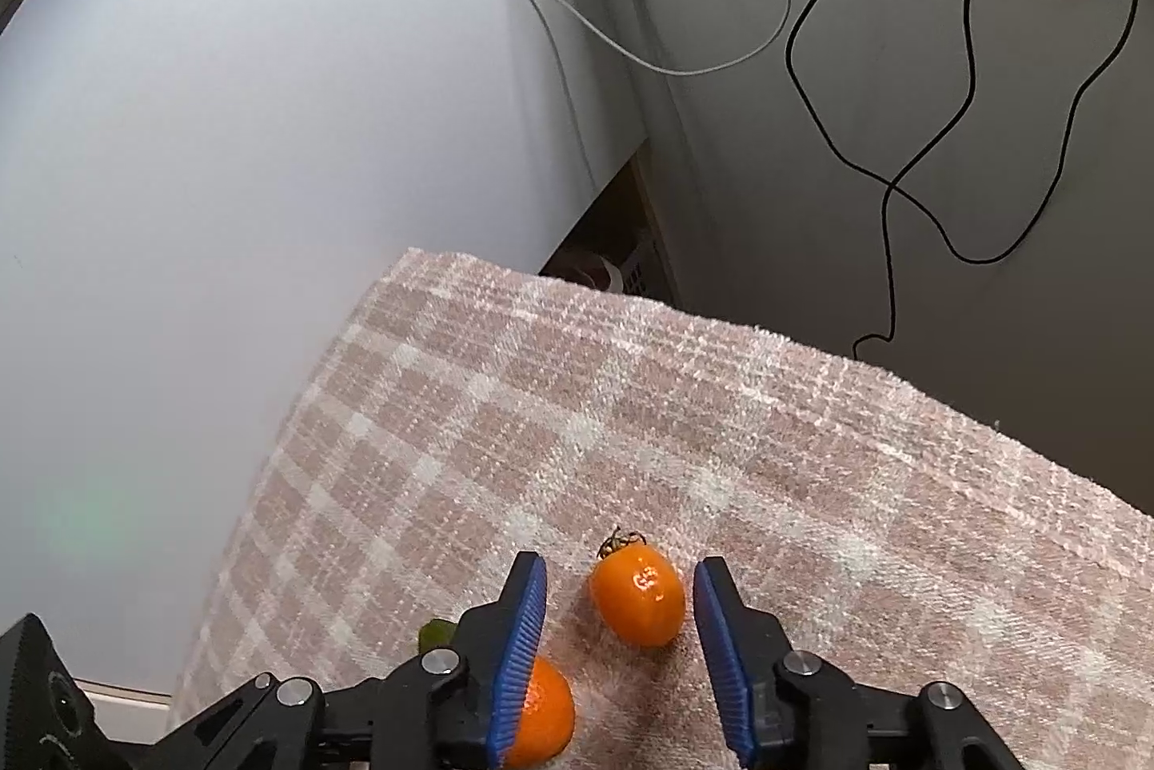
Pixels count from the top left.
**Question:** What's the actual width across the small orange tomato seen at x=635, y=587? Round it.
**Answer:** 0.03m.

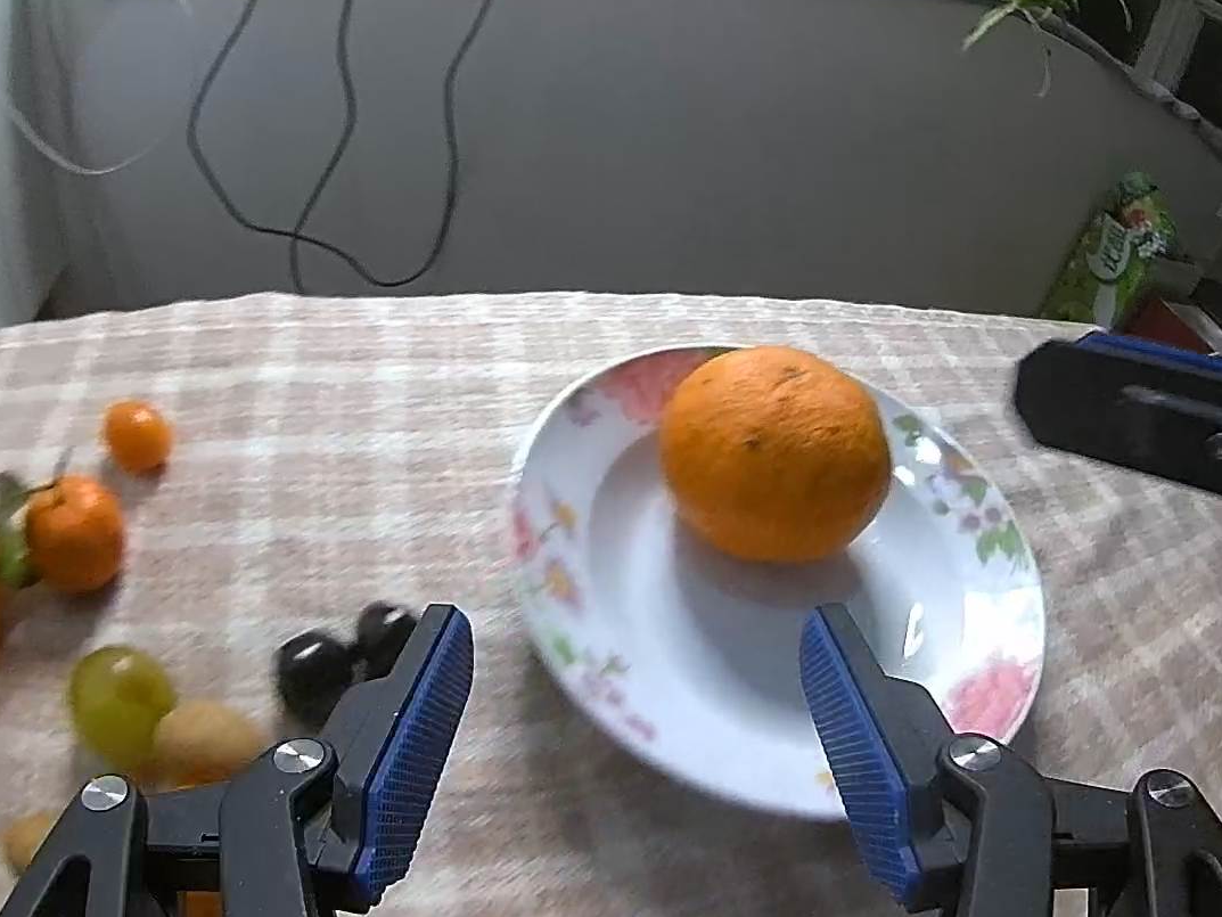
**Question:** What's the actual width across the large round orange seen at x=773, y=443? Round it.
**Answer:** 0.07m.

